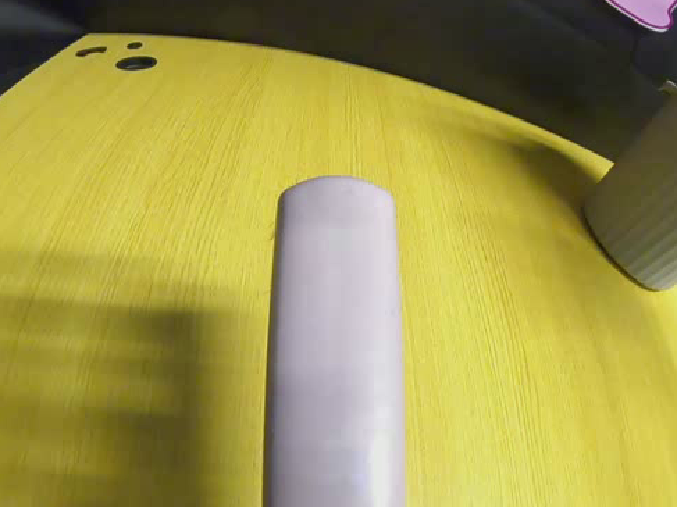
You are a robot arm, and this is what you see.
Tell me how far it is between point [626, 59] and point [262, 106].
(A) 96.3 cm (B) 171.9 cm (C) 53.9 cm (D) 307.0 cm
C
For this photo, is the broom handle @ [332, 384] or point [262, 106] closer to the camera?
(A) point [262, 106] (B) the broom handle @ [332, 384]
B
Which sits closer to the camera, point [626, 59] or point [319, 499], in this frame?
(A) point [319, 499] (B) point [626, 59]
A
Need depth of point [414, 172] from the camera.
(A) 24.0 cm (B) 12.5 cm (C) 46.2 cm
C
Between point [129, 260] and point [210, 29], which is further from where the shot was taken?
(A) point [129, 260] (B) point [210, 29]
B
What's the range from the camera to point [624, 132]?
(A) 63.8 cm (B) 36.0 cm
A
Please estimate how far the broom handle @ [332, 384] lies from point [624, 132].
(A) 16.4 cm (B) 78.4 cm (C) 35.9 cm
B
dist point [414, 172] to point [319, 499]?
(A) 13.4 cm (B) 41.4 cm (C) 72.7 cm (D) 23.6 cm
B
